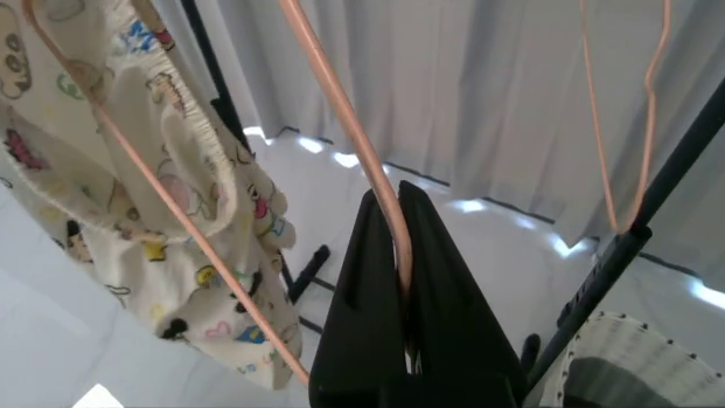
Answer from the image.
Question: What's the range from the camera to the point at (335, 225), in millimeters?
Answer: 1440 mm

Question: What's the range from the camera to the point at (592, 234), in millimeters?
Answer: 1204 mm

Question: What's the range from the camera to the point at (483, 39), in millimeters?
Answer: 1005 mm

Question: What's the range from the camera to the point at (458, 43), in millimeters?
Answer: 1059 mm

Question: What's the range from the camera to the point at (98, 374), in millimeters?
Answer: 1111 mm

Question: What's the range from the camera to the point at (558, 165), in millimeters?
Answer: 1179 mm

